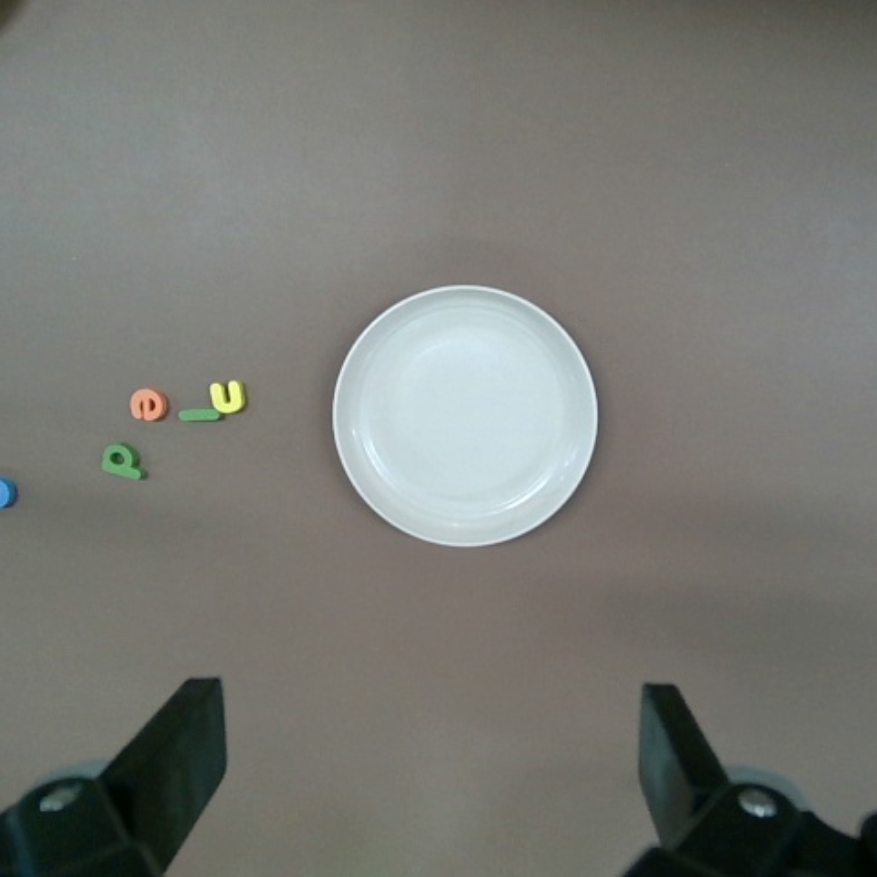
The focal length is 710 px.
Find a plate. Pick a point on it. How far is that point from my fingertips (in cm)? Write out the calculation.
Where the fingertips would meet: at (438, 698), depth ≈ 16.4 cm
Plate: at (466, 402), depth ≈ 55.3 cm
Ahead = object depth - fingertip depth = 55.3 - 16.4 = 38.9 cm
Right of the fingertips ≈ -0.4 cm
Down from the fingertips ≈ -9.0 cm
Distance = √(ahead² + right² + down²) = √(38.9² + (-0.4)² + (-9.0)²) = 39.9 cm
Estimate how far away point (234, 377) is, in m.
0.556
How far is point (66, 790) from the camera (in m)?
0.103
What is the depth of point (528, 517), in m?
0.555
